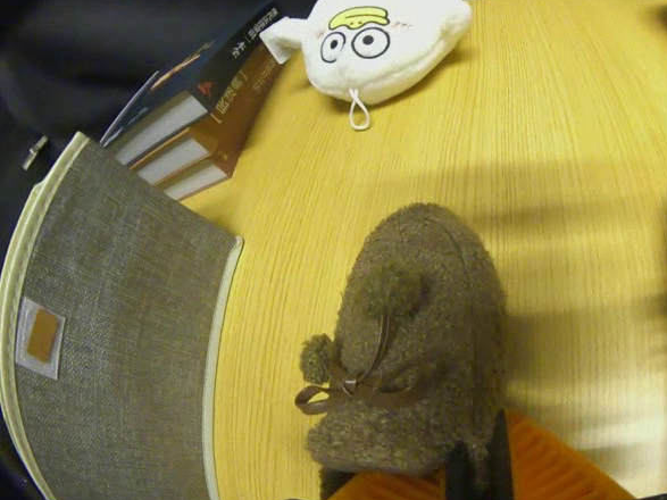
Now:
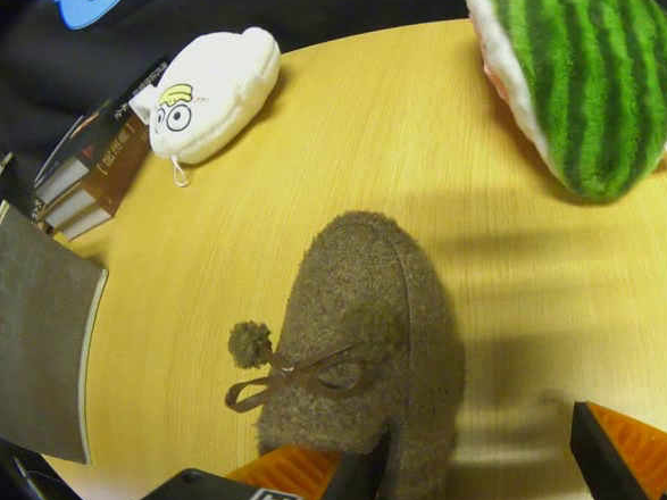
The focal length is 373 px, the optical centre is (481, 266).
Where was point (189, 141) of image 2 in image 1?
[383, 72]
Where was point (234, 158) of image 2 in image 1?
[436, 99]
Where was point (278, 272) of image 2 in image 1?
[598, 221]
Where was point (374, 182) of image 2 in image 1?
[662, 134]
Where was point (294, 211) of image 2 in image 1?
[583, 156]
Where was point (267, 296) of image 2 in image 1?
[594, 248]
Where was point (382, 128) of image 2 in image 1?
[632, 82]
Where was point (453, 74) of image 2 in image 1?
[666, 41]
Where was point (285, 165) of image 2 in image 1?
[532, 108]
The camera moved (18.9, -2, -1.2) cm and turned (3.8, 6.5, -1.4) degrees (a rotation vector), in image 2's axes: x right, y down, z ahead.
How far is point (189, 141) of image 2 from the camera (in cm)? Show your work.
Match in image 1: (383, 72)
Lens distortion: too large to triangulate
Depth: about 26.9 cm
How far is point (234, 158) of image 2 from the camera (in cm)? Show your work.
Match in image 1: (436, 99)
Lens distortion: too large to triangulate
Depth: about 31.2 cm
